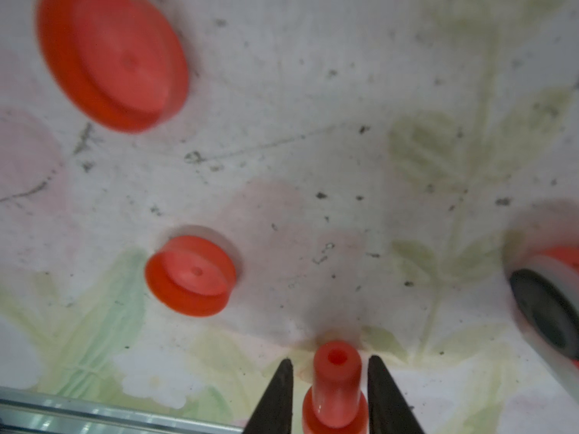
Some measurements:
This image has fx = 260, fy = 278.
To bring the upright red stamp @ (x=335, y=403) horizontally closer to the loose red cap @ (x=191, y=276), is moving it rightward in the image the wrong way?
=> Yes
If each object's y is its pixel distance from the top edge of the image, which is nearer zero, the upright red stamp @ (x=335, y=403) or the loose red cap @ (x=191, y=276)?
=> The loose red cap
If the wrist camera rolled 180 degrees about its lens axis, on which side of the loose red cap @ (x=191, y=276) would the upright red stamp @ (x=335, y=403) appear, left or right?
=> Left
